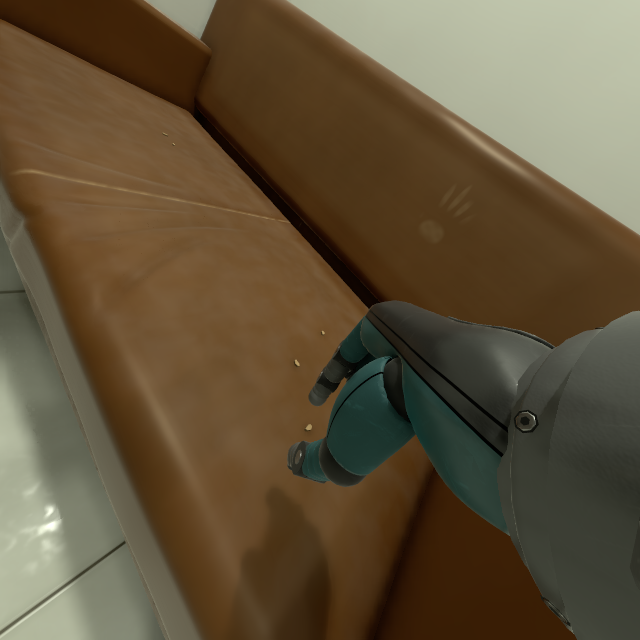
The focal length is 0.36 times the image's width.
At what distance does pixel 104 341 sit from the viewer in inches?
9.95

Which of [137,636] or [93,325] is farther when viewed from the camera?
[137,636]

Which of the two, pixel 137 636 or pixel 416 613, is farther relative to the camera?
pixel 137 636

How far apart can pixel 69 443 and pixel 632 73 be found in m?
1.301

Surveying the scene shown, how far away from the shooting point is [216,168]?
2.338 ft

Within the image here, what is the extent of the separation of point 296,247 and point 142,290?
40.5 centimetres

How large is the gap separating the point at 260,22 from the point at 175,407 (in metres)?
1.115

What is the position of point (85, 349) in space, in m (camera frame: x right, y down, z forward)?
(-0.228, 0.029, 0.249)

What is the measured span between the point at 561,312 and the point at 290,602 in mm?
605

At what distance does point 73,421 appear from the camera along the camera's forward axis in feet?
1.660

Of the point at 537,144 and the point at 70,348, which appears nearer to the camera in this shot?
the point at 70,348

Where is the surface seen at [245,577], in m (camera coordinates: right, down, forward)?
(-0.056, 0.193, 0.192)

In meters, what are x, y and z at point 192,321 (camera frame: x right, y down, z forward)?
(-0.161, 0.002, 0.324)

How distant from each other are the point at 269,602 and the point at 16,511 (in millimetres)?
492

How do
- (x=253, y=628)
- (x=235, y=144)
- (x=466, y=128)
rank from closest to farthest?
(x=253, y=628)
(x=466, y=128)
(x=235, y=144)

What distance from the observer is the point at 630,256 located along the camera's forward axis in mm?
438

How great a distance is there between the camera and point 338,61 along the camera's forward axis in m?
0.665

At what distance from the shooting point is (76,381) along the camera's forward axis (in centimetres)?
27.4

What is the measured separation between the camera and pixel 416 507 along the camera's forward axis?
1.073ft

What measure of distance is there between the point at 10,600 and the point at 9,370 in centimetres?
37.4

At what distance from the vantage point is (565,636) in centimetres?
13.7

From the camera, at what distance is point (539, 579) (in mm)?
42

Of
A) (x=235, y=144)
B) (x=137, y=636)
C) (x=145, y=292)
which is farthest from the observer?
(x=235, y=144)
